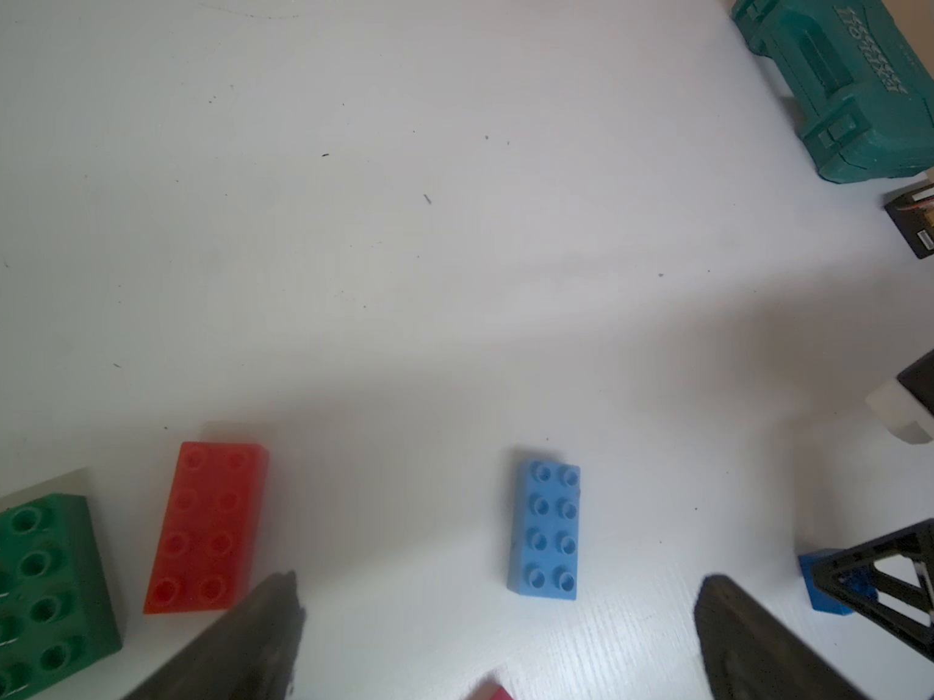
Operator: Is the dark green brick located at (27, 567) beyond where the jaws end up after a 0.02 metres advance along their pointing direction? (yes/no)
Robot: yes
Operator: so is the dark green brick located at (27, 567) left of the tool tip or what
(yes/no)
Robot: yes
Operator: how far left-right is the blue brick located at (543, 555) relative to the hand
I need it in m.
Robot: Estimate: 0.023 metres right.
Operator: What distance separates the blue brick located at (543, 555) from the camera in m?
Robot: Somewhere near 0.209 metres.
